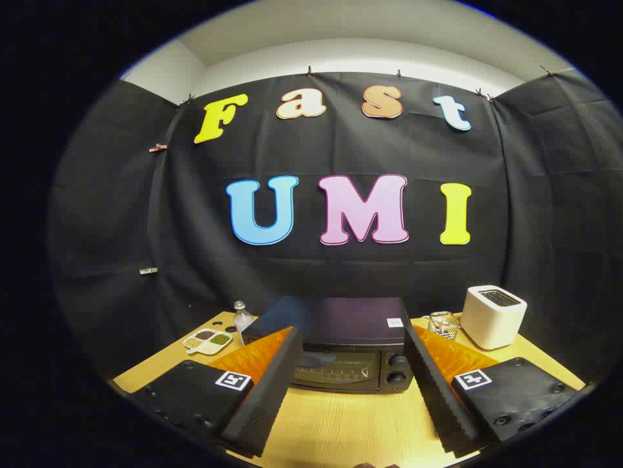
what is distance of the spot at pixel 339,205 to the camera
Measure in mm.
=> ~857 mm
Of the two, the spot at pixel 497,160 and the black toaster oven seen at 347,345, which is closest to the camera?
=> the black toaster oven seen at 347,345
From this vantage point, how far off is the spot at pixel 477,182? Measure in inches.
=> ~29.9 in
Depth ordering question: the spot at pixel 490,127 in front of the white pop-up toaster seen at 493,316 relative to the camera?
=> nope
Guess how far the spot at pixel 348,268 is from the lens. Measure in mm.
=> ~848 mm
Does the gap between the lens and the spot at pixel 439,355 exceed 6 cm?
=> yep
